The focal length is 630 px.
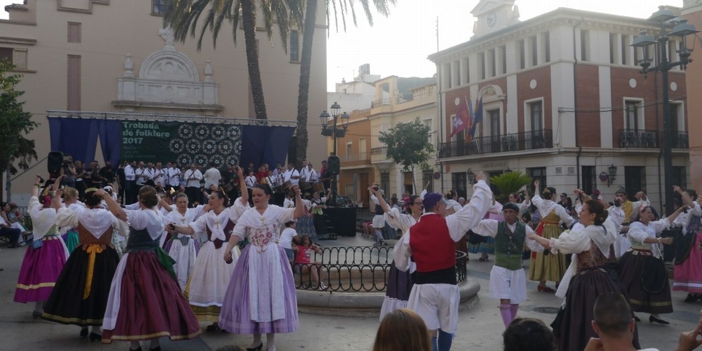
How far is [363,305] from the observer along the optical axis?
30.4 ft

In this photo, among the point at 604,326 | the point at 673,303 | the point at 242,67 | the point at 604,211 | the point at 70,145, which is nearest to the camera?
the point at 604,326

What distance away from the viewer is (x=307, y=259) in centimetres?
1227

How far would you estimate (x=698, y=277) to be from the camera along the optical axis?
421 inches

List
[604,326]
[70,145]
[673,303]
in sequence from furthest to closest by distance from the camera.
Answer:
[70,145]
[673,303]
[604,326]

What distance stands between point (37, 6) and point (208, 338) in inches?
1018

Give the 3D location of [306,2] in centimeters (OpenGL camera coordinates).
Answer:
(-169, 655, -2372)

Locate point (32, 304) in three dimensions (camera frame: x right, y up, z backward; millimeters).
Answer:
(-5160, -2090, -10133)

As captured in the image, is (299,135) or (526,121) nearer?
(299,135)

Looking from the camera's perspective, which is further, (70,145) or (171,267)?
(70,145)

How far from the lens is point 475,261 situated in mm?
17016

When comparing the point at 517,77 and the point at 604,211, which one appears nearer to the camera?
the point at 604,211

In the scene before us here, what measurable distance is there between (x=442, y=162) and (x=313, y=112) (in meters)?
10.6

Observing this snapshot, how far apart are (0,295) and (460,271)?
7.94 m

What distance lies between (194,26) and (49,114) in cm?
647

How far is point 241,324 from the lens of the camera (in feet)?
22.7

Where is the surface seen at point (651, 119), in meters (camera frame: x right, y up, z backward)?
(16.41, 3.07, -34.22)

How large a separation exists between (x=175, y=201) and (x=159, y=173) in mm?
12105

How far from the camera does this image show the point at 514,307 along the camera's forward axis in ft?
26.3

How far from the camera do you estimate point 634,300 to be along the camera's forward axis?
9.05 metres

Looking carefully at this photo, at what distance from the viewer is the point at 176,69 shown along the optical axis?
30.6 m

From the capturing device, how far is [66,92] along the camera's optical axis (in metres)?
28.6

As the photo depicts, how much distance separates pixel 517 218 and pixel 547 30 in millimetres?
27318
